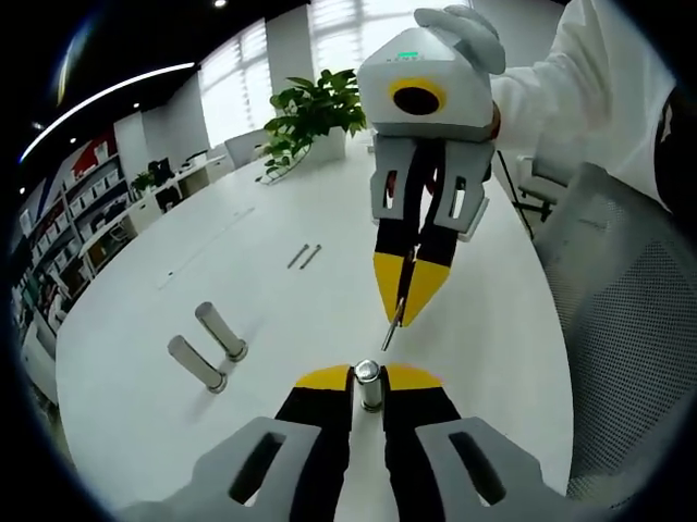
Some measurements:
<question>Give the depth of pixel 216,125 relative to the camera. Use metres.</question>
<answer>2.656 metres.</answer>
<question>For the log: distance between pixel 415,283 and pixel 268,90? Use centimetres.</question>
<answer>327.6 centimetres.</answer>
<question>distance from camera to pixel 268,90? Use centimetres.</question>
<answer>214.8 centimetres.</answer>
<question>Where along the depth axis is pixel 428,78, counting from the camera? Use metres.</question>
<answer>0.076 metres.</answer>
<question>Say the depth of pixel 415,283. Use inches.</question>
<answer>5.4 inches.</answer>
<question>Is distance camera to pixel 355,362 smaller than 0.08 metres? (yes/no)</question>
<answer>No.</answer>
